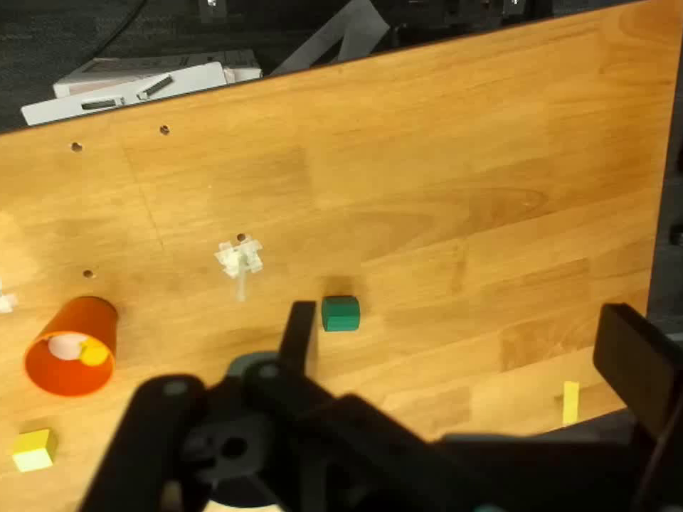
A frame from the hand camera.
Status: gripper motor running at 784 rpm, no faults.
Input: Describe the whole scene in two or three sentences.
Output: A light wooden tabletop fills most of the view, with black gripper parts across the bottom. A green block sits near the middle, and on the left there is an orange cup with white and yellow items inside, with a yellow block below it. Behind the table's far edge is a dark area with some white and grey items.
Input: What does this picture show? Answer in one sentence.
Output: A black robot gripper is over a wooden table that has a green block, an orange cup and a yellow block on it.
Input: Which one is farther, camera-wise: the point near (x=88, y=321) or point (x=444, y=389)?
Output: Point (x=444, y=389) is farther.
Input: What's the 3D distance point (x=628, y=343) to the point near (x=88, y=321), in cm?
Output: roughly 49.1 cm
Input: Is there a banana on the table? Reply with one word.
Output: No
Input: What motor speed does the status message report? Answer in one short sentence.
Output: The gripper motor is running at 784 rpm.
